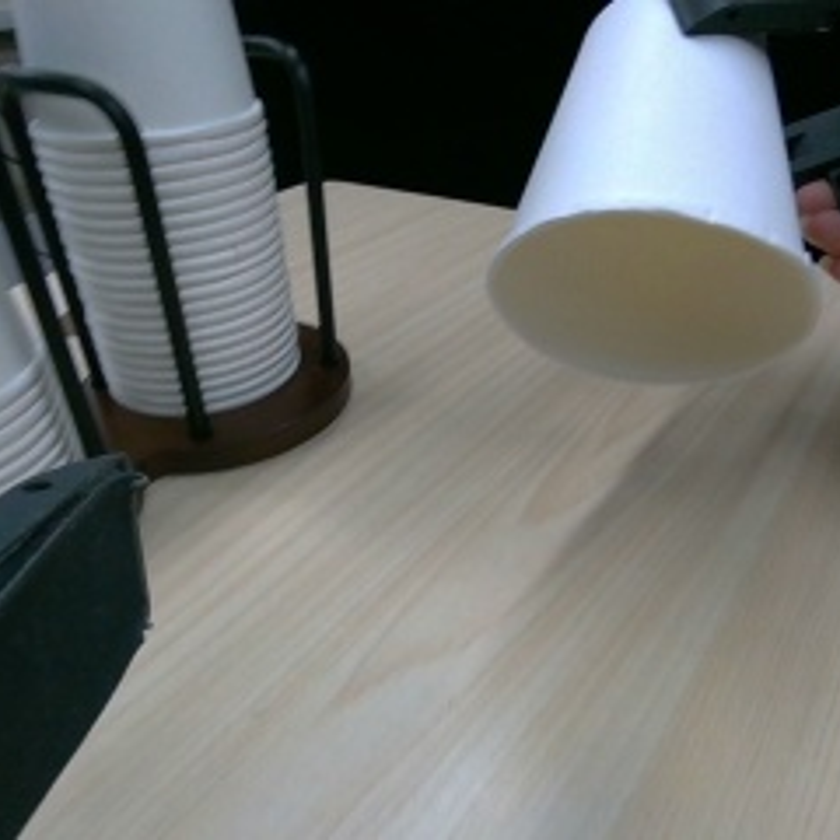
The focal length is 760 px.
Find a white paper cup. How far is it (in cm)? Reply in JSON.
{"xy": [656, 285], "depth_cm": 17.9}
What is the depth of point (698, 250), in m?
0.165
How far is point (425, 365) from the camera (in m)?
0.326
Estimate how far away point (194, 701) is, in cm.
18.4
